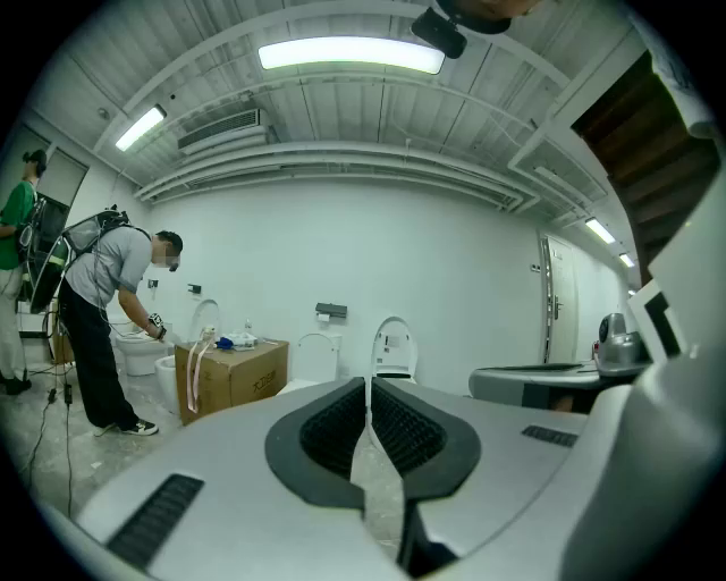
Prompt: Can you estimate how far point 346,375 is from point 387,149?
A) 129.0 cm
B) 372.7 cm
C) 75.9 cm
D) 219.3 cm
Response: D

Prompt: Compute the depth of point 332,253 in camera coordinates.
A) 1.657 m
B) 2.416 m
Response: A

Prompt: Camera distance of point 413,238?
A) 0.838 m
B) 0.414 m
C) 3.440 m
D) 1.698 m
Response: D

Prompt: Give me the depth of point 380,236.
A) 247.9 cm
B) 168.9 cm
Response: B

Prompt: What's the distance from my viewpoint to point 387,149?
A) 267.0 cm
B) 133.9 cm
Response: B

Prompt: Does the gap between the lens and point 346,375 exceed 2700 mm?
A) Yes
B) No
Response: B

